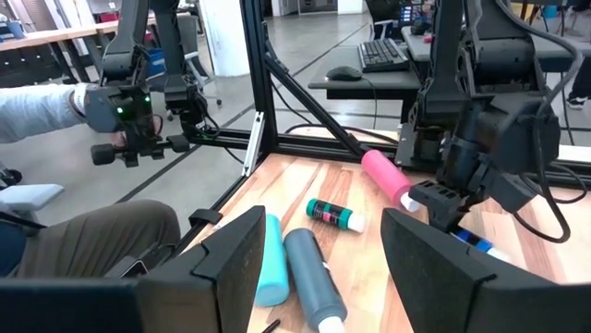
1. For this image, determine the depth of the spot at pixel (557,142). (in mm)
293 millimeters
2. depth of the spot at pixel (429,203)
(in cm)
37.1 centimeters
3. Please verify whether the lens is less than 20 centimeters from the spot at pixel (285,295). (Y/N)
N
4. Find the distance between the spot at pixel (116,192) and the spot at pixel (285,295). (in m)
2.280 meters
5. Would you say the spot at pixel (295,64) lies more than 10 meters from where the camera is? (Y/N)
N
